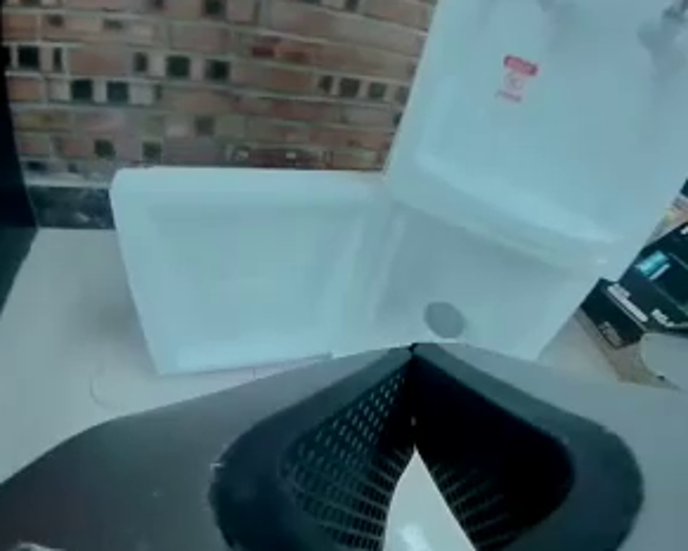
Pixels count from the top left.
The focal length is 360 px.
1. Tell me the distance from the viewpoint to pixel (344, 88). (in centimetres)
65.4 cm
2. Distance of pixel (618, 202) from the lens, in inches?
11.5 in
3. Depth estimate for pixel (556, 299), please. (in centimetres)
42.9 cm
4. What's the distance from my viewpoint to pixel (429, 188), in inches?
13.8 in
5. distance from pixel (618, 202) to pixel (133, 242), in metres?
0.490 m
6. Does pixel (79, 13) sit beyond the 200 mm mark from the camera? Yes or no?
yes
